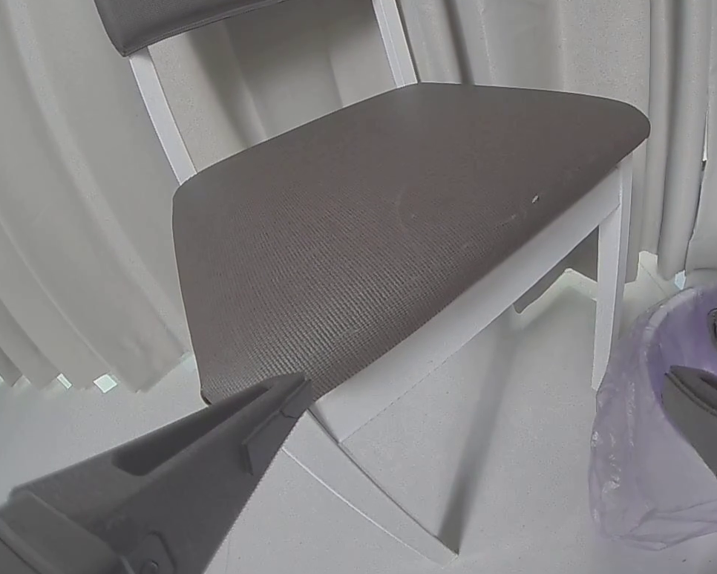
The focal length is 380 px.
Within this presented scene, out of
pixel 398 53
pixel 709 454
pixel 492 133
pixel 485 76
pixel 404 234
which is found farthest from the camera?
pixel 398 53

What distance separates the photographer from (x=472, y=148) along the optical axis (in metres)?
0.27

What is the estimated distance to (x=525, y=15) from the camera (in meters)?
0.36

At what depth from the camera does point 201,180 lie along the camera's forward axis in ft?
1.36

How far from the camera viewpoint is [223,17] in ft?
1.27

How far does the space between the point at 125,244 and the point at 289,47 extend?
404 millimetres

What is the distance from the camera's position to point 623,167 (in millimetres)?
263

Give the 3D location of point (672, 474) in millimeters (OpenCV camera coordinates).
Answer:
(236, 173, 241)

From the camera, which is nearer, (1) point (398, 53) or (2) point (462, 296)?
(2) point (462, 296)

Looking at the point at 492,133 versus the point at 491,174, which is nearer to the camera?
the point at 491,174

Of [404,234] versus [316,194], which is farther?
[316,194]

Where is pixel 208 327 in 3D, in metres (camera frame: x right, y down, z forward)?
(-0.080, 0.023, 0.213)

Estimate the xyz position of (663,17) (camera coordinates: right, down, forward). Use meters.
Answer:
(0.387, -0.343, 0.309)

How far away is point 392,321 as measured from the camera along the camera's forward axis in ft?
0.60

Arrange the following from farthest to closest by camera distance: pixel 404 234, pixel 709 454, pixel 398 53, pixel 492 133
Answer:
pixel 398 53
pixel 492 133
pixel 404 234
pixel 709 454

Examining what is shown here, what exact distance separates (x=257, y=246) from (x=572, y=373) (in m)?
0.53

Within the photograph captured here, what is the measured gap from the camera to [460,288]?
0.19 metres

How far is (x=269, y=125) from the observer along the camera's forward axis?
55.5cm

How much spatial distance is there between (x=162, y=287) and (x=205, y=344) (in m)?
0.53

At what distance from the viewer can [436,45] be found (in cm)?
43.9

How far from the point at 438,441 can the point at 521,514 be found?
0.529ft

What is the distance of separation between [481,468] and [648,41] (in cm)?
63.0

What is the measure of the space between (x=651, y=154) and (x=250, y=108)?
0.63 meters
